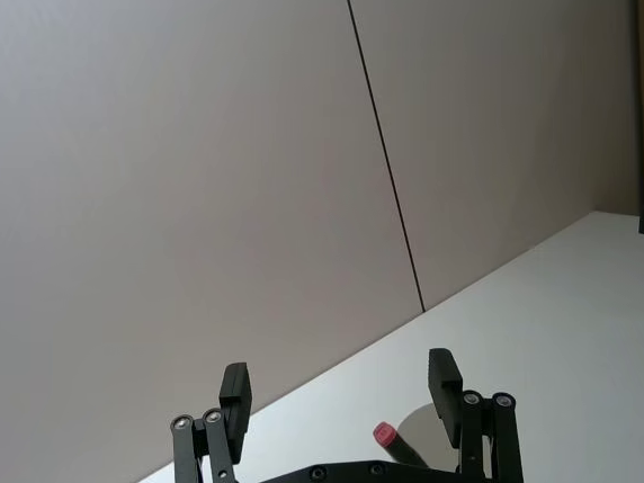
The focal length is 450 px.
Q: Next: depth of the spot at pixel [558, 169] minus depth of the spot at pixel [110, 28].
A: approximately 34.7 cm
Q: camera distance: the spot at pixel [127, 347] less than the spot at pixel [55, 101]? (Y/N)
A: N
Q: In this picture, how far from the camera is the spot at pixel [498, 376]?
A: approximately 52.2 cm
Q: depth check: the spot at pixel [119, 12] beyond the spot at pixel [375, 322]? (Y/N)
A: N
Q: I'm wondering how far the spot at pixel [110, 28] is from the spot at pixel [119, 12].
A: approximately 1.9 cm
Q: Give the 3D distance separating the spot at pixel [498, 376] and the spot at pixel [127, 347].
A: approximately 42.3 cm
